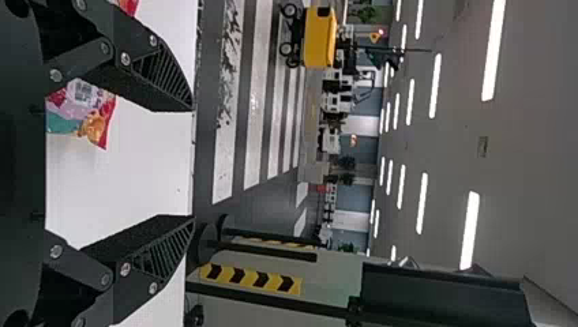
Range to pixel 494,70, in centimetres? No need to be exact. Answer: That's 351 centimetres.
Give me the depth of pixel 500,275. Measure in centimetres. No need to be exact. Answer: About 295 centimetres from the camera.
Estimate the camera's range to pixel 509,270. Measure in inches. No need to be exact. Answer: It's 111 inches away.
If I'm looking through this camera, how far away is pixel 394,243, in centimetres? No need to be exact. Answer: Roughly 825 centimetres.
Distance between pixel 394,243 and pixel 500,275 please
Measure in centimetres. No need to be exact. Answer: roughly 546 centimetres
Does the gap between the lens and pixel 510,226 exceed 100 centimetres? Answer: Yes.
